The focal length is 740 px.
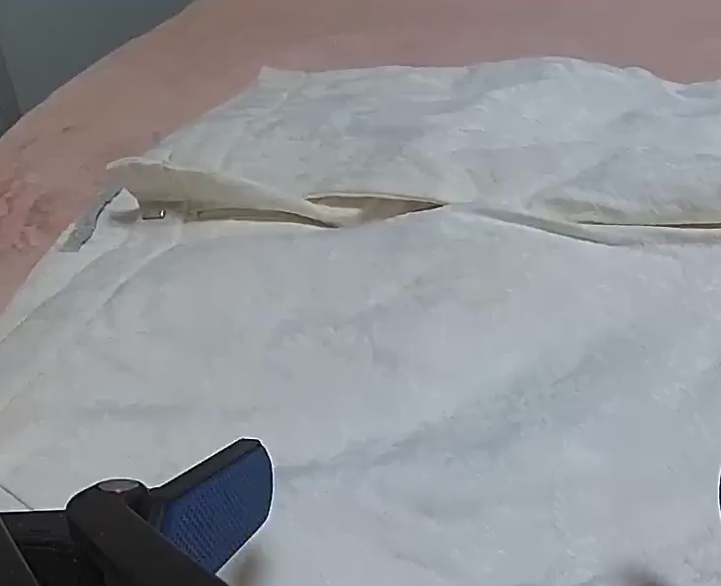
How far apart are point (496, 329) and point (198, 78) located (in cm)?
37.1

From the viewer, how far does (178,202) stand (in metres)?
0.368

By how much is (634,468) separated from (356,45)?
1.440 ft

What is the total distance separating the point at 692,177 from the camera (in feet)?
1.018

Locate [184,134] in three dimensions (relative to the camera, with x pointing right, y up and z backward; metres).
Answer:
(-0.106, 0.091, -0.424)

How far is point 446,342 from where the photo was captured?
267 millimetres

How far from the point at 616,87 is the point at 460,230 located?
0.194 metres

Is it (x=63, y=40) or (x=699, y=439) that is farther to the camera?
(x=63, y=40)

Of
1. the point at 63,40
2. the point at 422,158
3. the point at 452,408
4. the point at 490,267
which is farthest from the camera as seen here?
the point at 63,40

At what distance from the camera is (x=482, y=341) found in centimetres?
26.3

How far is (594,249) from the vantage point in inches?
11.56

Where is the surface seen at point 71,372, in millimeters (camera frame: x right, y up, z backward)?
(-114, -30, -274)

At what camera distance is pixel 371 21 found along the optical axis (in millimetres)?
612

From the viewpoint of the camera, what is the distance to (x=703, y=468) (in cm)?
20.1

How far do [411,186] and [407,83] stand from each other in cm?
15.2

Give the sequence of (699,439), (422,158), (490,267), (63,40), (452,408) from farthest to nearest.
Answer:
(63,40) > (422,158) > (490,267) > (452,408) > (699,439)

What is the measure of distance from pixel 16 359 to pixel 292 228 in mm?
136

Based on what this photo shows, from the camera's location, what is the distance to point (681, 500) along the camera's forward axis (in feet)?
0.634

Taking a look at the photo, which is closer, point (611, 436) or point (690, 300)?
point (611, 436)

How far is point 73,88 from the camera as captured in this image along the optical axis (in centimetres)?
56.5

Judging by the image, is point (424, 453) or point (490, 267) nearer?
point (424, 453)

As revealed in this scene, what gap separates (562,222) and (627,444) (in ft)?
0.402

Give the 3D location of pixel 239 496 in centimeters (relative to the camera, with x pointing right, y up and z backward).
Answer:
(-2.3, -3.6, -13.0)
